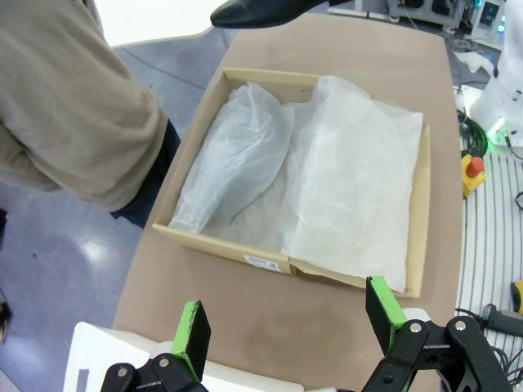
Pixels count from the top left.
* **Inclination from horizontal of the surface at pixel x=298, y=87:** 89°
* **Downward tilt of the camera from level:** 65°
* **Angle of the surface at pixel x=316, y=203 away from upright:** 57°
